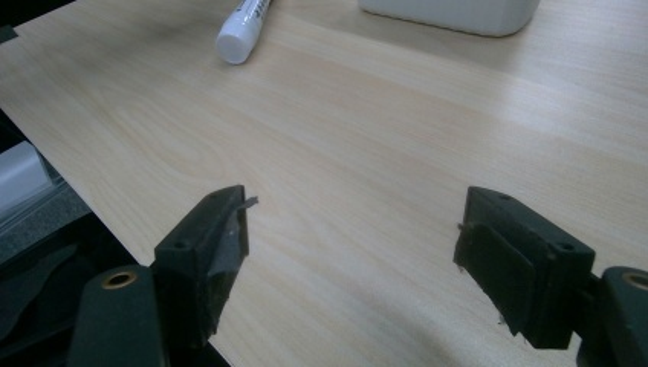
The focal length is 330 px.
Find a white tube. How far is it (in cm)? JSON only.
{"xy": [237, 37], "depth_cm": 26.3}
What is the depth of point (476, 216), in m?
0.093
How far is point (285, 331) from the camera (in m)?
0.139
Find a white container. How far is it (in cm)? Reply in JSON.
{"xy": [494, 19], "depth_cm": 23.8}
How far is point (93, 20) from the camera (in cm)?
37.5
